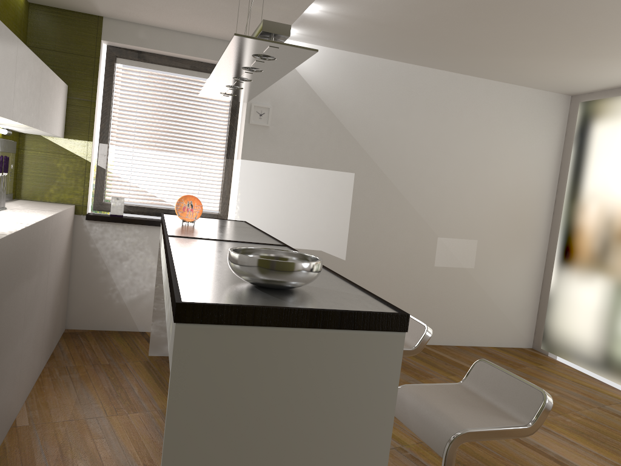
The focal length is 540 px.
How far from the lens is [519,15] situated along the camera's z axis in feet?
11.7

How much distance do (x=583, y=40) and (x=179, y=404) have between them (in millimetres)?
3870

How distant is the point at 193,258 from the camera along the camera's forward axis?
2135 millimetres

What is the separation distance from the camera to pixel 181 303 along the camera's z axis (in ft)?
4.50

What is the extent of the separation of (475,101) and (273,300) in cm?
449

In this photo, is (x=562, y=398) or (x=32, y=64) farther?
(x=562, y=398)

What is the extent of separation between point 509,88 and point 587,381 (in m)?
2.94

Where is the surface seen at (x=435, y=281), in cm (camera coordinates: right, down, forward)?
(128, 50, 550)

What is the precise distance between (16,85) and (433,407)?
2.63 metres

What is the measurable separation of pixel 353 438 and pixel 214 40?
4044 mm

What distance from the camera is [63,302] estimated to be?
14.4 ft

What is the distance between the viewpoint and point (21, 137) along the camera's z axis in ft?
14.5

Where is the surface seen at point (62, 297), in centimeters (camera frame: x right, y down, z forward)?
(-199, 51, 431)

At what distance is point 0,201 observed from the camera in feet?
11.4

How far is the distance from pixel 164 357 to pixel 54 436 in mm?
1432

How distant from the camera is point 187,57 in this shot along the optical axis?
15.6 feet

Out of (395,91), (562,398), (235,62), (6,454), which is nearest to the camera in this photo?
(235,62)

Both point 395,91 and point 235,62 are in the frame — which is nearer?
point 235,62

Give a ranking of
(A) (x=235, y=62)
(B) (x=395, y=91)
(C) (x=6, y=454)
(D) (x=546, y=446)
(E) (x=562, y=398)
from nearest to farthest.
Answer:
1. (A) (x=235, y=62)
2. (C) (x=6, y=454)
3. (D) (x=546, y=446)
4. (E) (x=562, y=398)
5. (B) (x=395, y=91)

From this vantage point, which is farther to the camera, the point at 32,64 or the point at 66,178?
the point at 66,178

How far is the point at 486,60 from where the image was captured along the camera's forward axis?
473 cm

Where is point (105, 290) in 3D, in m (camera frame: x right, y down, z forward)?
(-1.80, 0.50, 4.73)

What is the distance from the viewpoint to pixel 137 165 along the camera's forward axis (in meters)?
4.87
